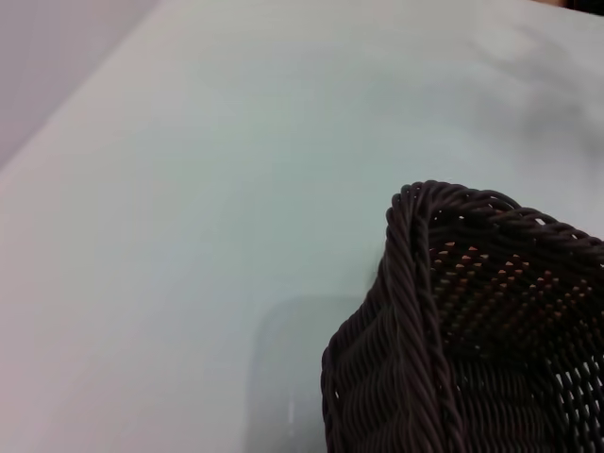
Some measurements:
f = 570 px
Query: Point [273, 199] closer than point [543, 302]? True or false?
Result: False
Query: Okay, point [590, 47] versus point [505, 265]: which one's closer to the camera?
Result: Point [505, 265]
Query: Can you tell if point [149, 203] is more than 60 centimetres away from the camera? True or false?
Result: False
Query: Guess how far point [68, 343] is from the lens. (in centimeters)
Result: 35.9 centimetres
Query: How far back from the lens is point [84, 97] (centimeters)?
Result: 51.0 centimetres
